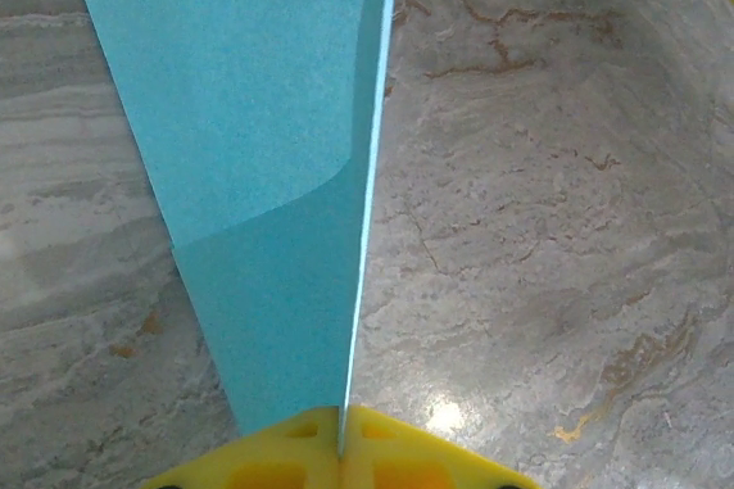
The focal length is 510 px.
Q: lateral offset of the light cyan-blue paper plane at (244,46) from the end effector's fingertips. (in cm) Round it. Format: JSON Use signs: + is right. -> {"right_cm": -2}
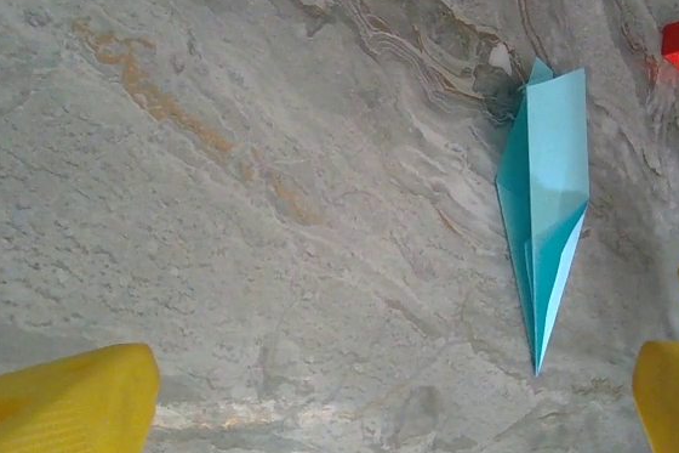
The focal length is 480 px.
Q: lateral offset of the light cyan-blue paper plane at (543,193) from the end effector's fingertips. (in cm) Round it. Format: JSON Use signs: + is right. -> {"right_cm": 10}
